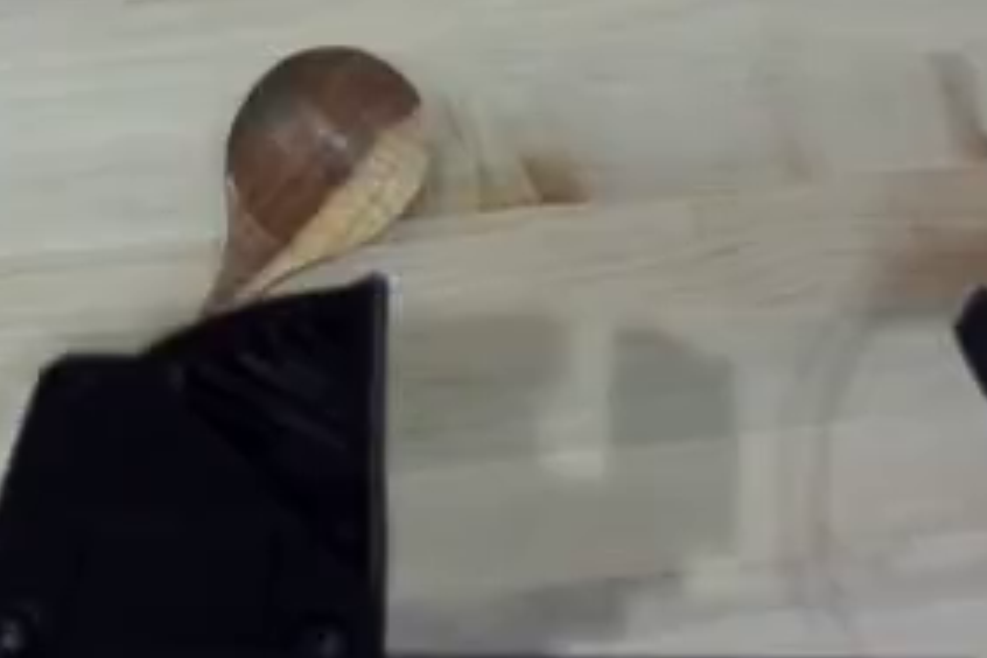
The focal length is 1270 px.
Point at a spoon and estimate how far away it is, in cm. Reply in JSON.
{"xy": [327, 152], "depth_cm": 46.5}
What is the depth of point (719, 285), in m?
0.48
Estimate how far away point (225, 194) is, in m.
0.47
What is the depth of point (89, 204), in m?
0.47
